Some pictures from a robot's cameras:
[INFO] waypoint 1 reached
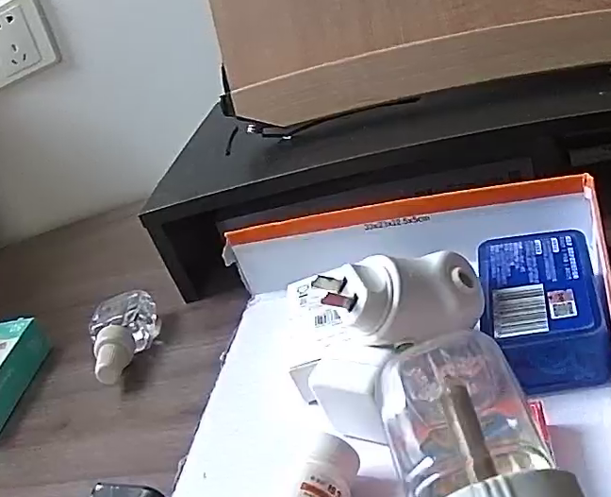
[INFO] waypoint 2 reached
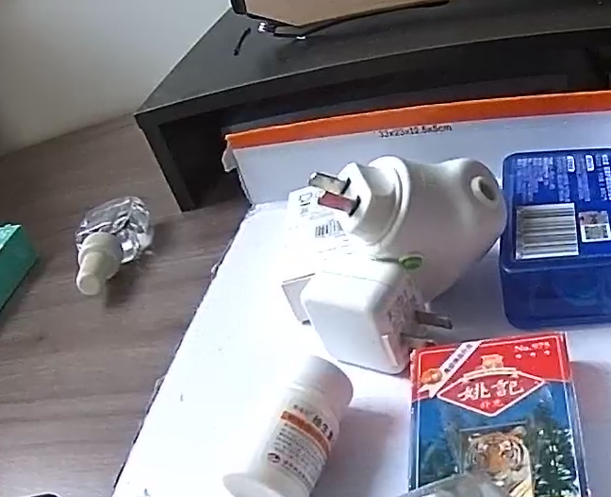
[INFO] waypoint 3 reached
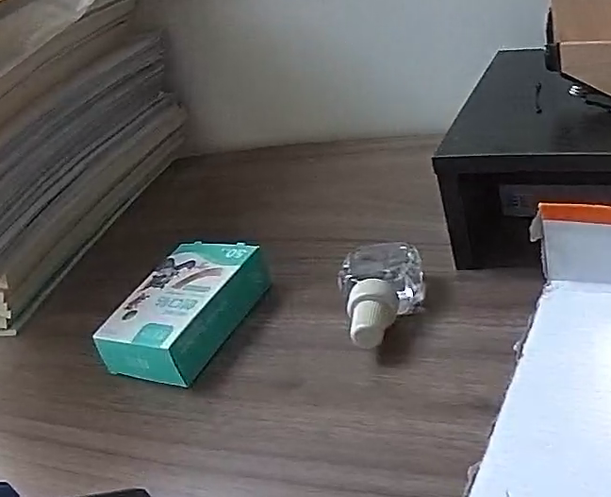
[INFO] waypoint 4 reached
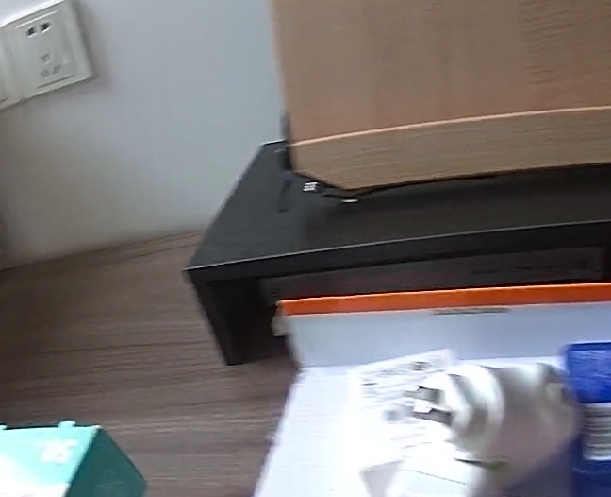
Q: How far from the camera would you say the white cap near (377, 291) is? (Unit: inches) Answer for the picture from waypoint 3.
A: 15.0 inches
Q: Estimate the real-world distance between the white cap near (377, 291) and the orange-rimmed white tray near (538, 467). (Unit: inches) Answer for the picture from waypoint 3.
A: 5.4 inches
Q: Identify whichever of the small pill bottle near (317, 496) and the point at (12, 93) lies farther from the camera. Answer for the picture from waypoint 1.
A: the point at (12, 93)
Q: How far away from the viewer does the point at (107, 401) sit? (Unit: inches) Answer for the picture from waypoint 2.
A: 13.6 inches
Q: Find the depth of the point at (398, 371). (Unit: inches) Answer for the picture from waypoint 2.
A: 11.1 inches
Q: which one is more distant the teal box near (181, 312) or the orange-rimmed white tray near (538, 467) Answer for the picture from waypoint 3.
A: the teal box
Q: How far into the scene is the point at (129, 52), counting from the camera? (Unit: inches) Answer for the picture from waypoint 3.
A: 25.6 inches
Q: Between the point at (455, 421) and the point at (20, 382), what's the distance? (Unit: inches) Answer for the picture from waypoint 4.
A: 15.6 inches
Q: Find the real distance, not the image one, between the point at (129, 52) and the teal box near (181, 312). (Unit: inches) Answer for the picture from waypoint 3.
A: 13.3 inches
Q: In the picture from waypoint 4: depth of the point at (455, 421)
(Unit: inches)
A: 10.7 inches
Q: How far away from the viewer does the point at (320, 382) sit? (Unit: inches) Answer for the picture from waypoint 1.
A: 12.5 inches
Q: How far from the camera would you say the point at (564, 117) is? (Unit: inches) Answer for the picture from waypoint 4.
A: 15.8 inches
